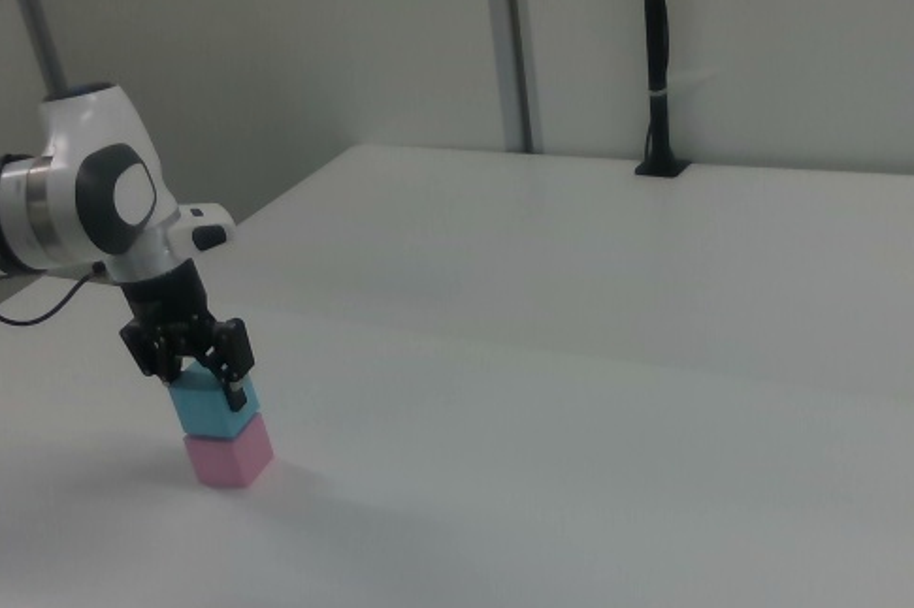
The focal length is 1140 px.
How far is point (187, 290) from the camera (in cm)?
113.4
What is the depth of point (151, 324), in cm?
113.7
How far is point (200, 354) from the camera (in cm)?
116.9
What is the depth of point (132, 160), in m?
1.01
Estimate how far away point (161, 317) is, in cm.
113.1
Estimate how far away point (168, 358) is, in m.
1.20
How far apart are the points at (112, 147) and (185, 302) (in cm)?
17.8
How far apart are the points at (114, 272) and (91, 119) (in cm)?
15.6
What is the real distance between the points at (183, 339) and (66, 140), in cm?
24.1
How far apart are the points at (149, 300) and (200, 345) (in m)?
0.07
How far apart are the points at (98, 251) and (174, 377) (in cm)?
25.9
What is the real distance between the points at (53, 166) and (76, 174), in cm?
2.6
